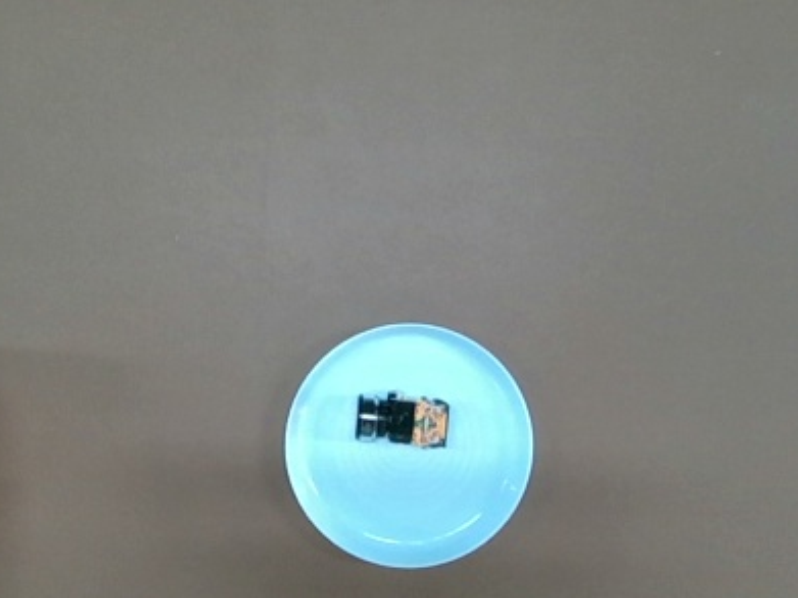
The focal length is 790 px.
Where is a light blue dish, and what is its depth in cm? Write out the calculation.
Position in the image: (396, 505)
Opposite edges: (286, 445), (531, 445)
Size in pixels = 531 - 286 = 245 px
True size ≈ 18.5 cm
Distance from the camera = focal length · true size / size in pixels = 790 · 18.5 / 245 = 59.7 cm
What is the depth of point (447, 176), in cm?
59.6
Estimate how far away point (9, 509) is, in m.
0.62
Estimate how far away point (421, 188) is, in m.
0.60
